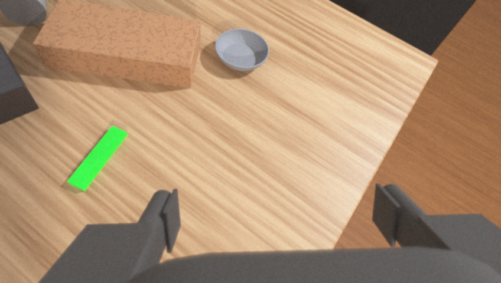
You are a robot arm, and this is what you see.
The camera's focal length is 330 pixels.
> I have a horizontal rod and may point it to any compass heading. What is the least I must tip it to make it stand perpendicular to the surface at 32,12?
approx. 0 degrees
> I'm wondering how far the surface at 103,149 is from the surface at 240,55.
approx. 189 millimetres
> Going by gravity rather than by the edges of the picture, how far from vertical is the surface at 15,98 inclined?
approx. 0 degrees
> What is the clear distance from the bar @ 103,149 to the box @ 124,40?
approx. 64 millimetres
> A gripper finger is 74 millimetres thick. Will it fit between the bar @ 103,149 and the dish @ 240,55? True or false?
true
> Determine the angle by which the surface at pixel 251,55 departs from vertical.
approx. 90 degrees
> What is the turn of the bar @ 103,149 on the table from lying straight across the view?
approx. 67 degrees
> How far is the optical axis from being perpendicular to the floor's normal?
approx. 58 degrees
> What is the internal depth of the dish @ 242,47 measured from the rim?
approx. 14 millimetres
